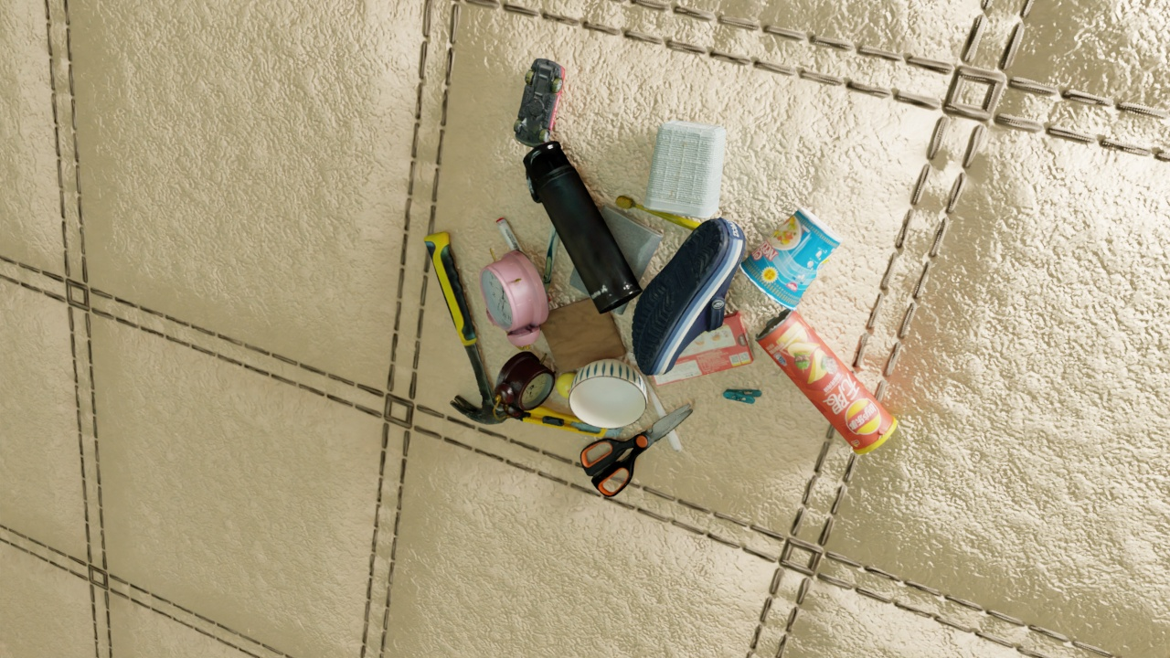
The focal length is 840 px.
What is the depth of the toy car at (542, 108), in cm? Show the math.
Opposite edges: (548, 59), (529, 146)
True span across the view ≈ 12.3 cm
Span in the image = √((548 - 529)² + (146 - 59)²) = 89 px
Depth = focal length · true span / span in the image = 840 · 12.3 / 89 = 116.1 cm
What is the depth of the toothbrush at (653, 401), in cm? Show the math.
Opposite edges: (630, 352), (679, 451)
True span across the view ≈ 16.8 cm
Span in the image = √((679 - 630)² + (451 - 352)²) = 110 px
Depth = focal length · true span / span in the image = 840 · 16.8 / 110 = 128.3 cm
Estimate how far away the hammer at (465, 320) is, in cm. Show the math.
Opposite edges: (425, 237), (487, 424)
True span across the view ≈ 31.5 cm
Span in the image = √((487 - 425)² + (424 - 237)²) = 197 px
Depth = focal length · true span / span in the image = 840 · 31.5 / 197 = 134.3 cm
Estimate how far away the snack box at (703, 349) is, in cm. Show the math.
Opposite edges: (649, 379), (751, 342)
True span across the view ≈ 15.7 cm
Span in the image = √((751 - 649)² + (379 - 342)²) = 109 px
Depth = focal length · true span / span in the image = 840 · 15.7 / 109 = 121.0 cm
